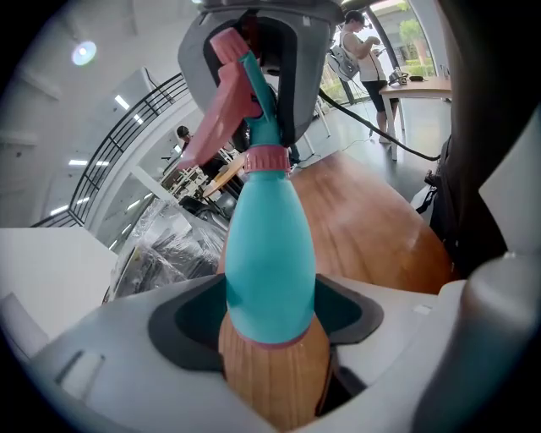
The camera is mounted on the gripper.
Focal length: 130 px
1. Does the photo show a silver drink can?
no
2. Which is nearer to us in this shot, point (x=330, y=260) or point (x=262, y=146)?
point (x=262, y=146)
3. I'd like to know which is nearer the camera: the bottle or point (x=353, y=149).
bottle
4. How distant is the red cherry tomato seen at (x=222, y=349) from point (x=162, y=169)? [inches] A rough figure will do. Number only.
not in the image
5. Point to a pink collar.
(x=268, y=159)
